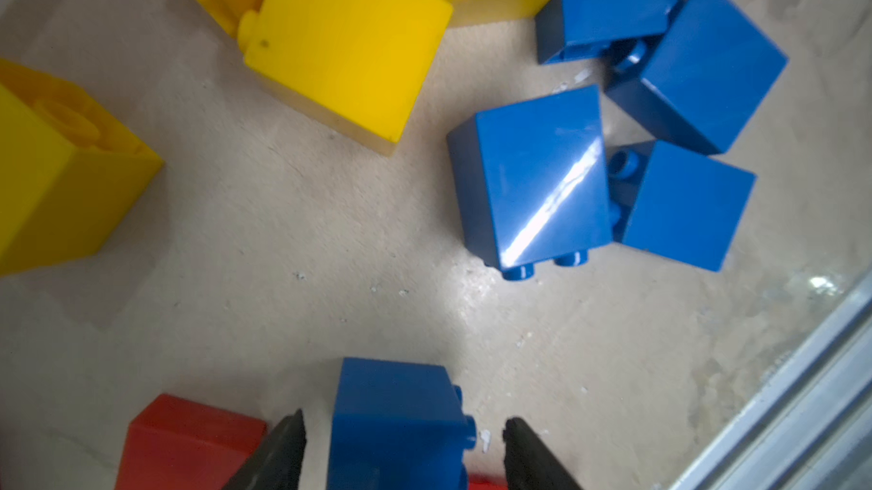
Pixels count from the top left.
Input: Estimate the straight-line distance from the gripper tips to the blue brick at (394, 438).
Output: 9 millimeters
